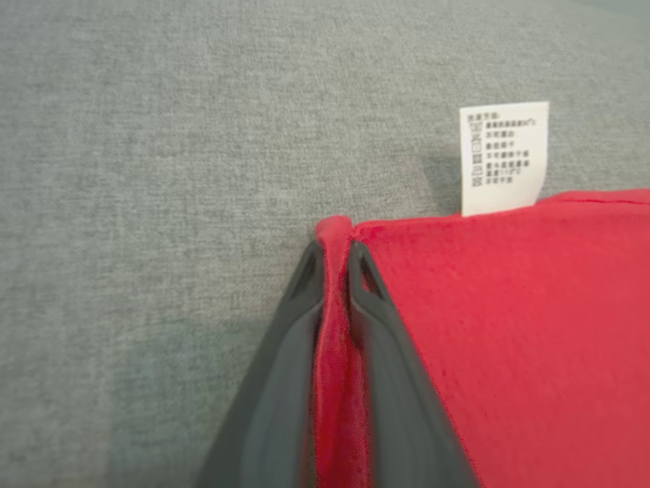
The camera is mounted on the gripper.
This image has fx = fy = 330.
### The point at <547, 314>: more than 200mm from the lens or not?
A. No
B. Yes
A

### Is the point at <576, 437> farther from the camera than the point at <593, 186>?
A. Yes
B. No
B

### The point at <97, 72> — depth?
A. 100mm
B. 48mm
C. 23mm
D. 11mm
A

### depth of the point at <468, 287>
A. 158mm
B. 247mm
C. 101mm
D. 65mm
C

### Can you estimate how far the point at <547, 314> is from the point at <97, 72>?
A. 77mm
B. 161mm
B

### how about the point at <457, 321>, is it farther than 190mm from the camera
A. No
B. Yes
A

